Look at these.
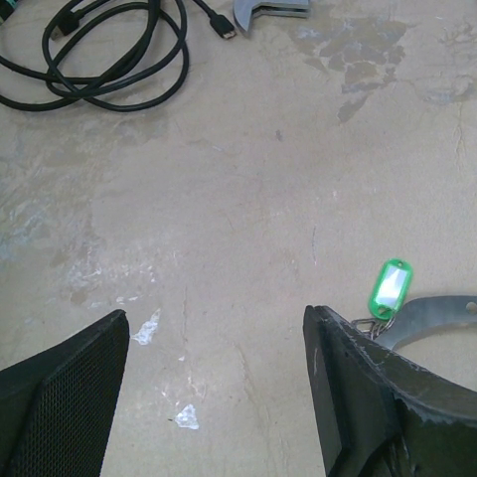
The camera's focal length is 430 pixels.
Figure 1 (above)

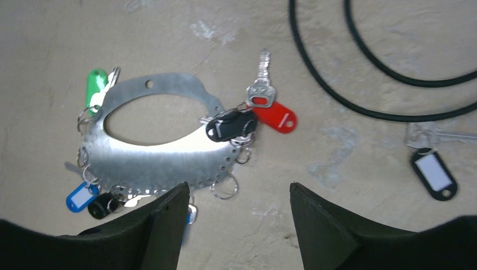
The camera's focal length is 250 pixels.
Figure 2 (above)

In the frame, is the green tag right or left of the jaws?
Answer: Left.
